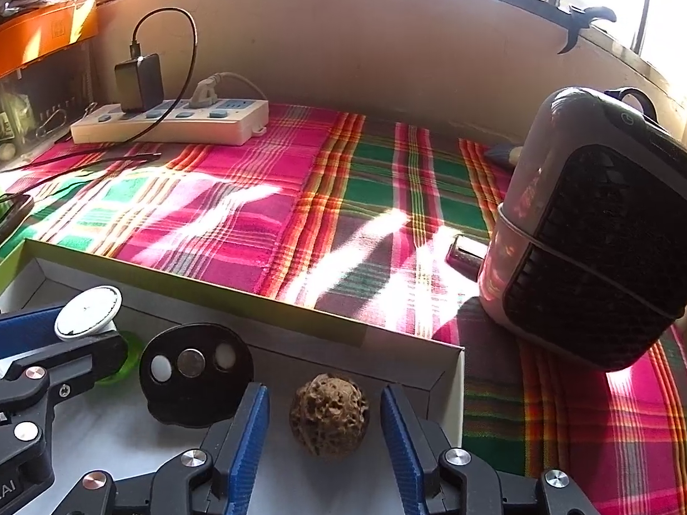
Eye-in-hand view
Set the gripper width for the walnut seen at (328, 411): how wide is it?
In reality, the walnut seen at (328, 411) is 2.7 centimetres wide.
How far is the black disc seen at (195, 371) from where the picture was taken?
From the viewpoint of this photo, the black disc seen at (195, 371) is 11.7 centimetres away.
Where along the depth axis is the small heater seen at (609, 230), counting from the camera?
The camera is separated from the small heater seen at (609, 230) by 9.9 centimetres.
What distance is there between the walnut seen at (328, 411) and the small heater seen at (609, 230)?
Between the walnut seen at (328, 411) and the small heater seen at (609, 230), the distance is 13.1 centimetres.
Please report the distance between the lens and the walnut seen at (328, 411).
The walnut seen at (328, 411) appears at a camera distance of 10.8 centimetres.
